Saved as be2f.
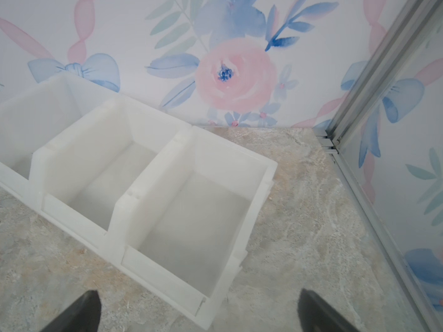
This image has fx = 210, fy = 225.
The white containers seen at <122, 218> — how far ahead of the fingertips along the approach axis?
11.1 cm
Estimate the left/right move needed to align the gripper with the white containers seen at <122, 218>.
7.6 cm to the left
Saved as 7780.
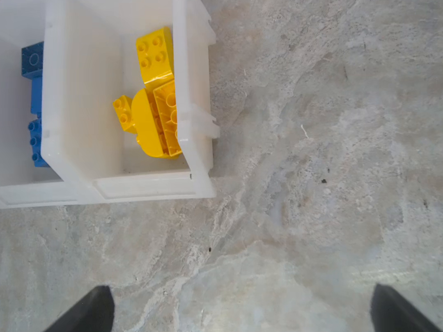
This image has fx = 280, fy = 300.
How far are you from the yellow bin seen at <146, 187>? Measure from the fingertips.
17.0 cm
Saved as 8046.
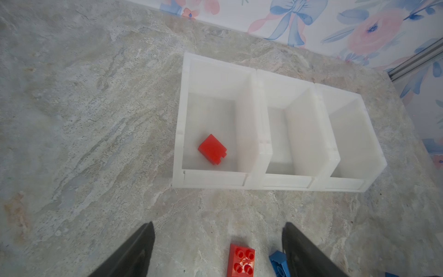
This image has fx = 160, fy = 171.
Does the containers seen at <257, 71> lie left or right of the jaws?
Right
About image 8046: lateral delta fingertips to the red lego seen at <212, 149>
0.6 cm to the left
